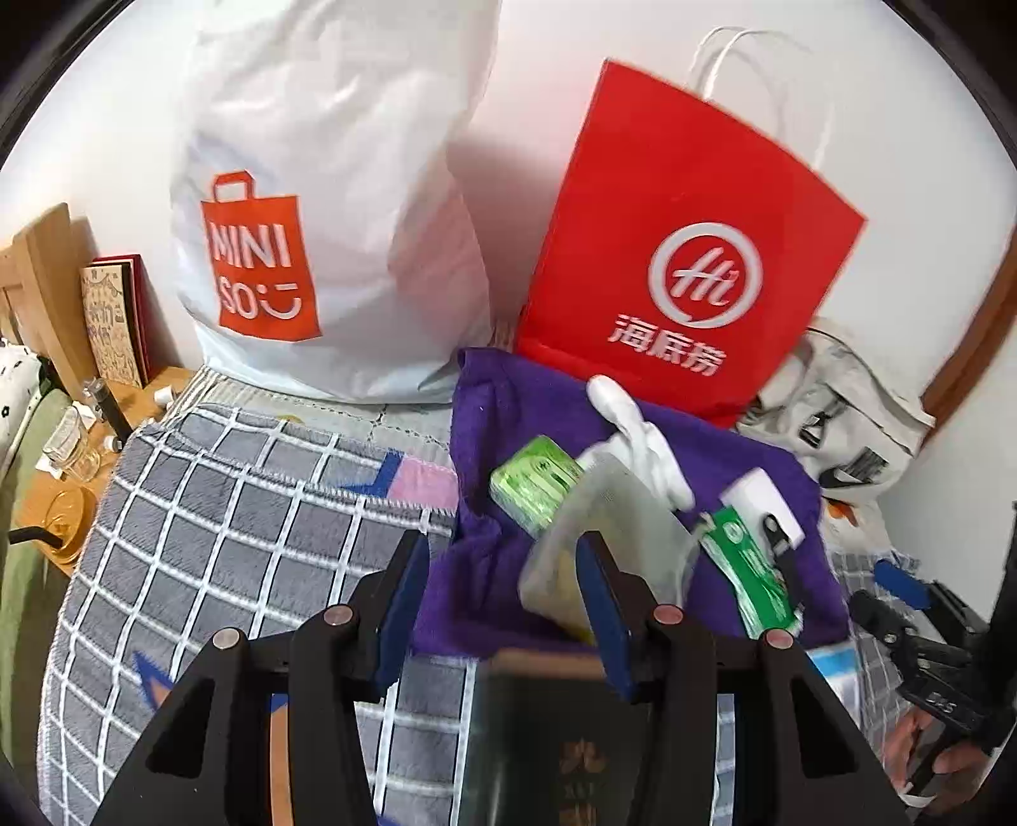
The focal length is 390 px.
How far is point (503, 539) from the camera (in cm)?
24.0
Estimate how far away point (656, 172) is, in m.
0.18
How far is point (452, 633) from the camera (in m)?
0.17
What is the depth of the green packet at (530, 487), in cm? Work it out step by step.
Real size ≈ 5.6 cm
Edge pixels: (507, 513), (565, 452)
Apparent size = √((565 − 507)² + (513 − 452)²) = 84 px
Distance from the camera = focal length × real size / apparent size = 390 × 5.6 / 84 = 26.0 cm
